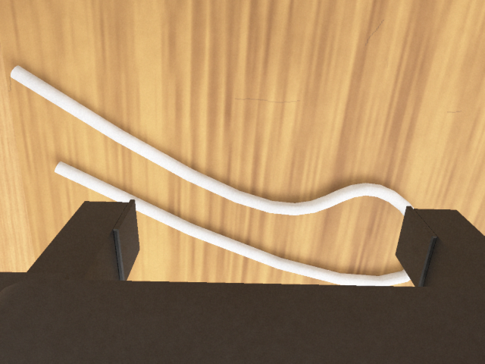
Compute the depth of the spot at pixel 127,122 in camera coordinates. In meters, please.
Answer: around 0.166 m
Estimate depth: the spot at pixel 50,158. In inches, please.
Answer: around 6.8 in
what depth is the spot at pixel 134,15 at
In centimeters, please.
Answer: around 14.9 cm
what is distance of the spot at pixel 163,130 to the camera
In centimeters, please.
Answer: around 16.7 cm
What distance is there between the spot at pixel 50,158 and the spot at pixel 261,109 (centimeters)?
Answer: around 9.8 cm
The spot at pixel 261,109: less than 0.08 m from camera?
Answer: no
